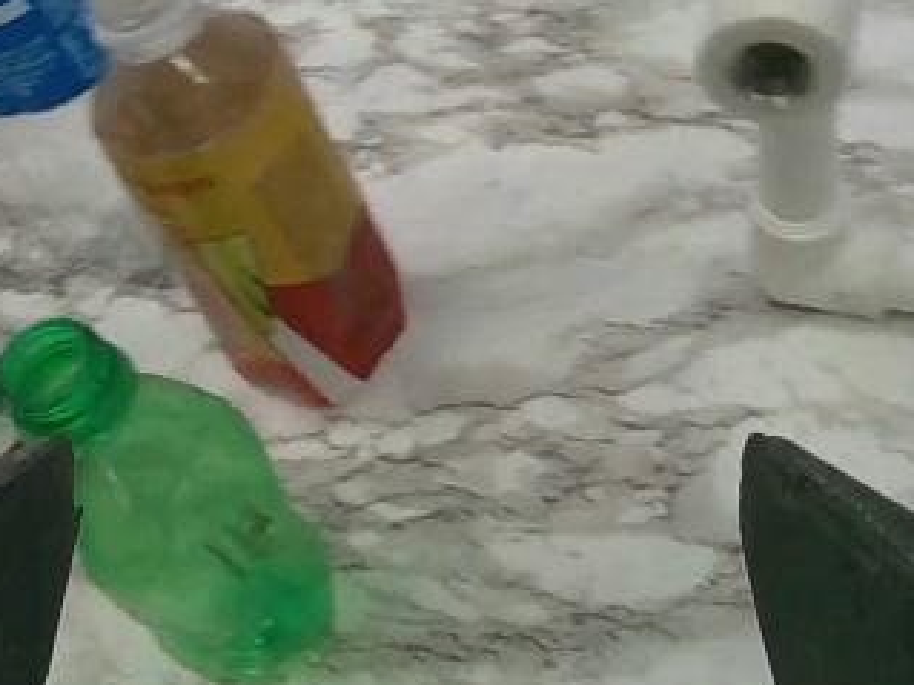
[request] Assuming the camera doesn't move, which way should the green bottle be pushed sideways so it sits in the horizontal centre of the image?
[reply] Right
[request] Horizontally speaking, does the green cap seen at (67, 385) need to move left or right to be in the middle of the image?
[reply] Right
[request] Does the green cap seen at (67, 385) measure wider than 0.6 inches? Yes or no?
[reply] Yes
